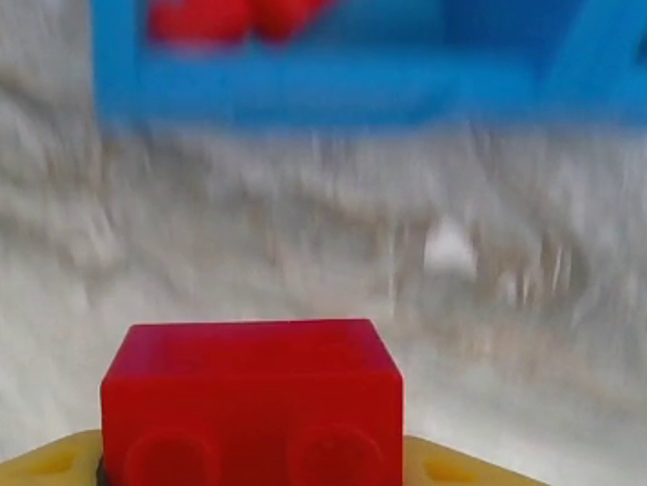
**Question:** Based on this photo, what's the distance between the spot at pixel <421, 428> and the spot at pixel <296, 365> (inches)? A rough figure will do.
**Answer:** 8

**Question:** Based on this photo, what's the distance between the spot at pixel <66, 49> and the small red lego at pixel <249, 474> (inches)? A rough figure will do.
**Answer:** 9

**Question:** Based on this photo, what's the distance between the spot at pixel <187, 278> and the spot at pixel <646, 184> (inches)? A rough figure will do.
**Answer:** 8

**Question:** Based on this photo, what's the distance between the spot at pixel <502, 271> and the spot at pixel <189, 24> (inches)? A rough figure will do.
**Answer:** 6

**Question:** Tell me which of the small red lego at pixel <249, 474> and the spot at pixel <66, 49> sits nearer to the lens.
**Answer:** small red lego at pixel <249, 474>

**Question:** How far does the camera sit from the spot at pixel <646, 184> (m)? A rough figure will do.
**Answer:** 0.31

